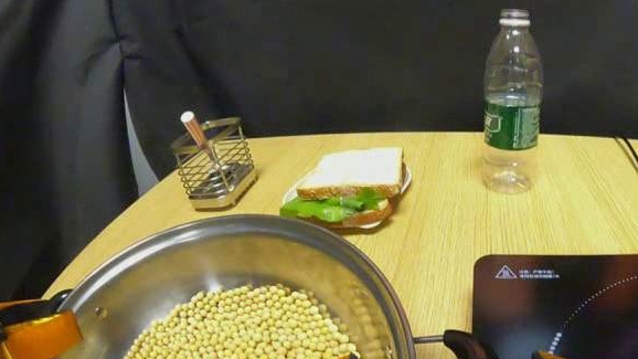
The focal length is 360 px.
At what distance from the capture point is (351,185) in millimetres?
393

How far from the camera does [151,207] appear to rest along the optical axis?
1.922 feet

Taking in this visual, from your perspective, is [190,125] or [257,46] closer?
[190,125]

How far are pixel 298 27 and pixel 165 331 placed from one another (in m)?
0.587

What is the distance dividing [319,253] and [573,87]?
546 millimetres

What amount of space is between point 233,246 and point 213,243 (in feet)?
0.063

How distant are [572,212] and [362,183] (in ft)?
0.774

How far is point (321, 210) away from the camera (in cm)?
39.6

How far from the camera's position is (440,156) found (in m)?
0.502

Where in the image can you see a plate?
[406, 181]

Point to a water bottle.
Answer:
(512, 102)

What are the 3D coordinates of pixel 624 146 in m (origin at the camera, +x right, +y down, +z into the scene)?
(0.466, -0.074, 0.398)

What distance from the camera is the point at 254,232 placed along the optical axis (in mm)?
277

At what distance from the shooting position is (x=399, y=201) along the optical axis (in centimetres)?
41.7

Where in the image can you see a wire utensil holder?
(215,161)

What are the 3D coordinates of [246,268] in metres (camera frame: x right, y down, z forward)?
(-0.065, 0.082, 0.287)

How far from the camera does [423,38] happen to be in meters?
0.546

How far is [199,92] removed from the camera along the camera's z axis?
2.546ft

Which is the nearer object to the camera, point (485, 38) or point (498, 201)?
point (498, 201)

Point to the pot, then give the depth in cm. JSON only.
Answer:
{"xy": [173, 267], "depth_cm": 28.7}

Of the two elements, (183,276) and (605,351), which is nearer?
(605,351)
